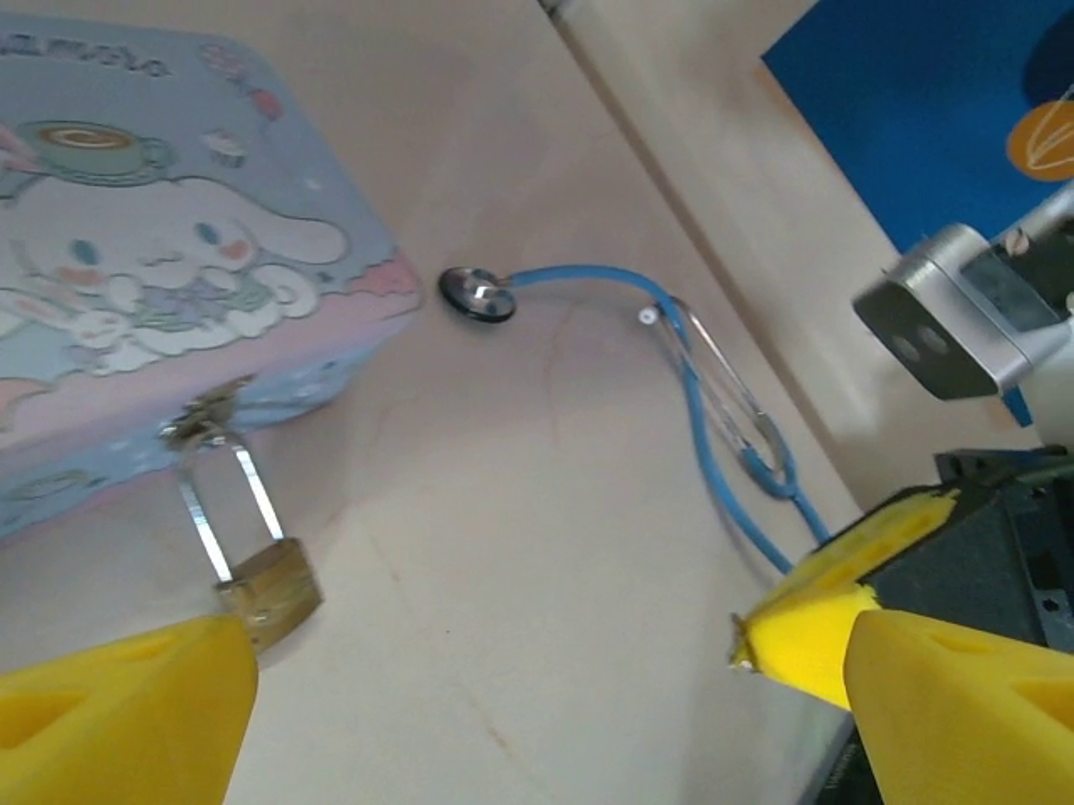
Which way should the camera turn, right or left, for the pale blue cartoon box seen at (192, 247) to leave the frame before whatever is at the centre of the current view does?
right
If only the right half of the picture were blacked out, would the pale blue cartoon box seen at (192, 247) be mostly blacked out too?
no
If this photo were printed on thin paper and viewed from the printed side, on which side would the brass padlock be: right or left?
left
